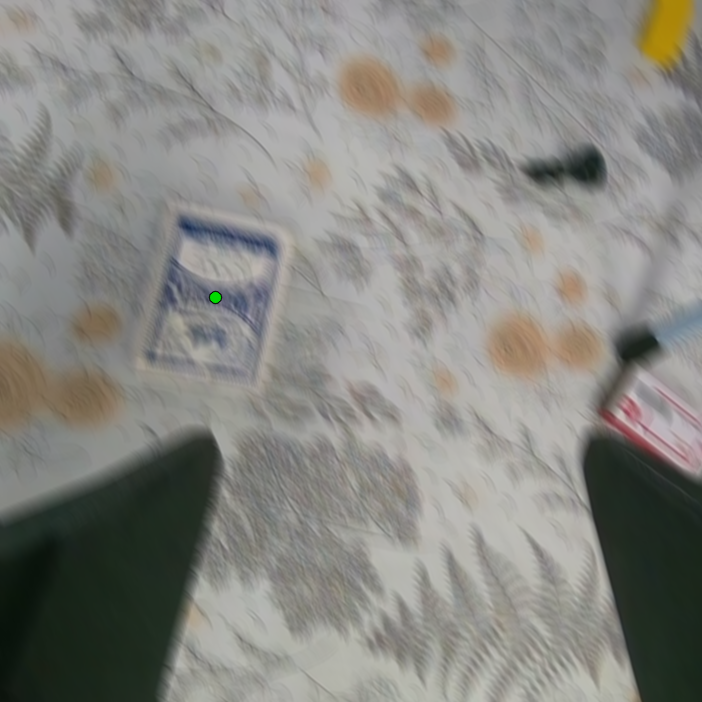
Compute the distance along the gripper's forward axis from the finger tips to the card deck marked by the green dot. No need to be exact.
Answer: 15 cm
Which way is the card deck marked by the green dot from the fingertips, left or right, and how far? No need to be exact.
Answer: 10 cm to the left
